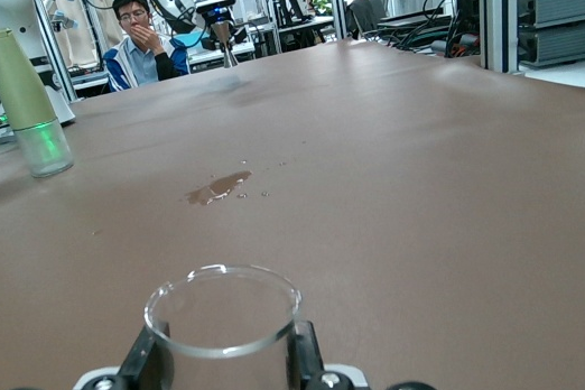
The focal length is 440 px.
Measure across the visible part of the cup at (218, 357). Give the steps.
Physical size ≈ 4.0 cm
Edge pixels: (161, 357), (288, 357)
Size in pixels = 288 - 161 = 127 px
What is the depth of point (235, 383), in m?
0.132
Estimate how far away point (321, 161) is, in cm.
51.0
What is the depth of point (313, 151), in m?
0.552
